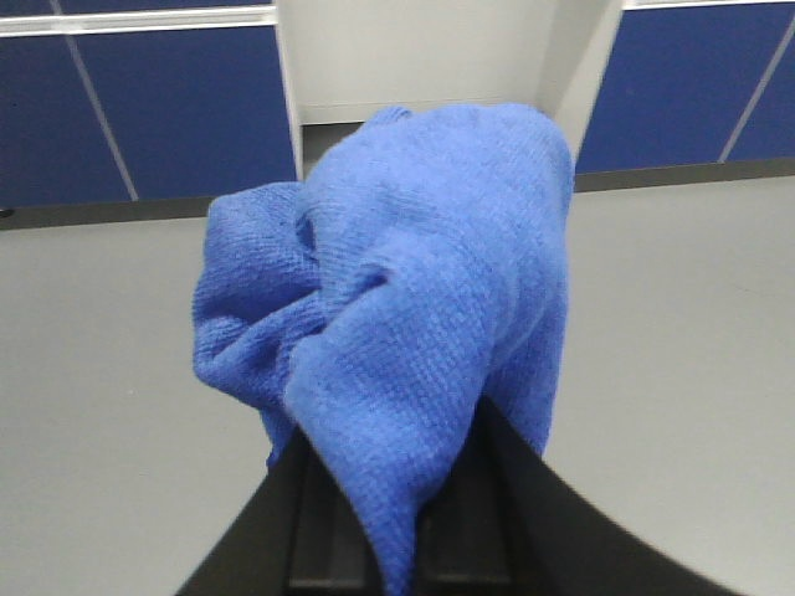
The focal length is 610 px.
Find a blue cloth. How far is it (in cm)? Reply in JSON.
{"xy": [379, 292], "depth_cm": 9.2}
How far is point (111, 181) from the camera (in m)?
1.450
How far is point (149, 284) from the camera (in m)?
1.433
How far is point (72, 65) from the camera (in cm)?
122.5
